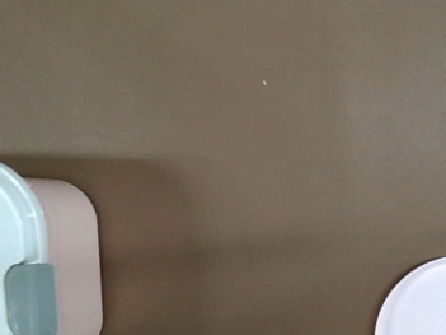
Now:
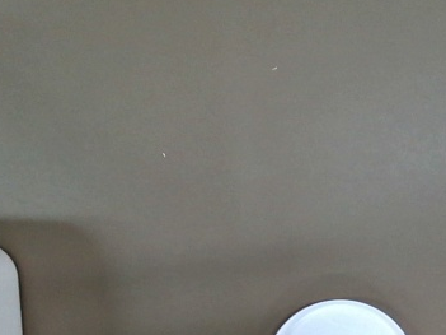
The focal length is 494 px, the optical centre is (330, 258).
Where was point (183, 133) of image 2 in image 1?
[288, 56]
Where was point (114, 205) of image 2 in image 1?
[206, 141]
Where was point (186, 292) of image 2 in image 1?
[284, 243]
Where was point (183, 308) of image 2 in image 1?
[280, 262]
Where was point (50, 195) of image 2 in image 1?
[133, 129]
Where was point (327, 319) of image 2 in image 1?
out of view
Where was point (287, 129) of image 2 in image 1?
[411, 52]
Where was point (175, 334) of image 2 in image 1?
[271, 291]
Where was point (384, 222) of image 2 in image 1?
out of view
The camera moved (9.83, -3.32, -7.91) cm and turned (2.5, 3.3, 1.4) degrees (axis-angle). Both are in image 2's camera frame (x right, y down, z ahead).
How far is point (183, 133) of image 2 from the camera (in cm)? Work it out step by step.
In image 1: (288, 56)
Lens distortion: small
With the camera's turn undone = (288, 56) rotated by (-2.5, -3.3, -1.4) degrees = (255, 81)
Disparity in x = 255 − 183 = 72 px
Pixels from centre = 255 − 330 = -75 px
Depth = (focal length × move right − pixels from centre × move ahead) ÷ disparity = (494 × 9.83 − (-75) × (-7.91)) ÷ 72 = (4856.02 − 593.25) ÷ 72 = 4262.77 ÷ 72 = 59.2 cm
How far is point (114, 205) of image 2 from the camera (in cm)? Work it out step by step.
In image 1: (206, 141)
Lens distortion: small
With the camera's turn undone = (206, 141) rotated by (-2.5, -3.3, -1.4) degrees = (174, 165)
Disparity in x = 174 − 114 = 60 px
Pixels from centre = 174 − 330 = -156 px
Depth = (focal length × move right − pixels from centre × move ahead) ÷ disparity = (494 × 9.83 − (-156) × (-7.91)) ÷ 60 = (4856.02 − 1233.96) ÷ 60 = 3622.06 ÷ 60 = 60.4 cm
